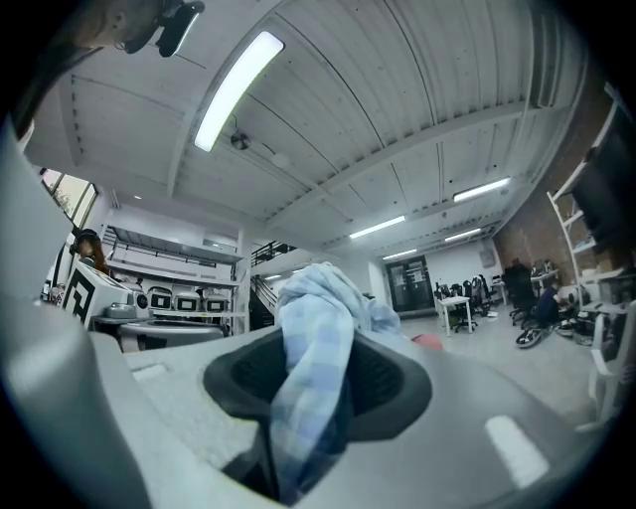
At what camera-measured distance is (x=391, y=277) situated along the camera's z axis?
5.505 m

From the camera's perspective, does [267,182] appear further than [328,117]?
Yes

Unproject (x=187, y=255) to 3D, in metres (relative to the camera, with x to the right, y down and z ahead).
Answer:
(-2.039, 0.041, 1.878)

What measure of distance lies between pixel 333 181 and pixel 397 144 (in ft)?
3.424

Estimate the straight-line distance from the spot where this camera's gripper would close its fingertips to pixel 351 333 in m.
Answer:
0.033

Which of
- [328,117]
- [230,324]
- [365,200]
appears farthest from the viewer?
[365,200]

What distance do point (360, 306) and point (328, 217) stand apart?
329.7cm

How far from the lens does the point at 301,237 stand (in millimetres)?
4054

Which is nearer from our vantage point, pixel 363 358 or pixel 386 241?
pixel 363 358

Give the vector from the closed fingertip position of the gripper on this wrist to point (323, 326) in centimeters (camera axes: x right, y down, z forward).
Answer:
(1.0, -0.7, -1.7)

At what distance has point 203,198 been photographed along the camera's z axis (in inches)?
87.46

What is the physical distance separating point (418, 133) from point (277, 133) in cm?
177.1

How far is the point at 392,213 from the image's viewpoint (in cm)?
325.0

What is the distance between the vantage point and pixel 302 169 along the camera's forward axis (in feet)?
6.741

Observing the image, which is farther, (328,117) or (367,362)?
(328,117)

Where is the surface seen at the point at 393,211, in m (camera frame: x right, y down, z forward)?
(1.705, -0.973, 3.188)

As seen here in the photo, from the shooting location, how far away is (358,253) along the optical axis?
4.947 meters

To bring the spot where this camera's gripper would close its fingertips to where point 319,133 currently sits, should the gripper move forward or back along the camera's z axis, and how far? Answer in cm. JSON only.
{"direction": "forward", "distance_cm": 143.3}

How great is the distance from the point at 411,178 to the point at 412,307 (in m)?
4.713

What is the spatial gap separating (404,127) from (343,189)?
53.43 inches

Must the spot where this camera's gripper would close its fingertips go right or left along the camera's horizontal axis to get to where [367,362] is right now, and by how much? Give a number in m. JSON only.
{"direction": "right", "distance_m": 0.035}

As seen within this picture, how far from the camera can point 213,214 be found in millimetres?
2333

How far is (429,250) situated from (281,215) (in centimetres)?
525.4

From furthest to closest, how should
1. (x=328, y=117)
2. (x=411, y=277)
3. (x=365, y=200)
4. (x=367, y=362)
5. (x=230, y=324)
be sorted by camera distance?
1. (x=411, y=277)
2. (x=365, y=200)
3. (x=230, y=324)
4. (x=328, y=117)
5. (x=367, y=362)

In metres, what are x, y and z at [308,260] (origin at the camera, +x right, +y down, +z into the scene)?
(-0.365, 0.263, 5.124)

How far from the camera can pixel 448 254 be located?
174.69 inches

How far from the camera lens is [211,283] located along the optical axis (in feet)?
5.501
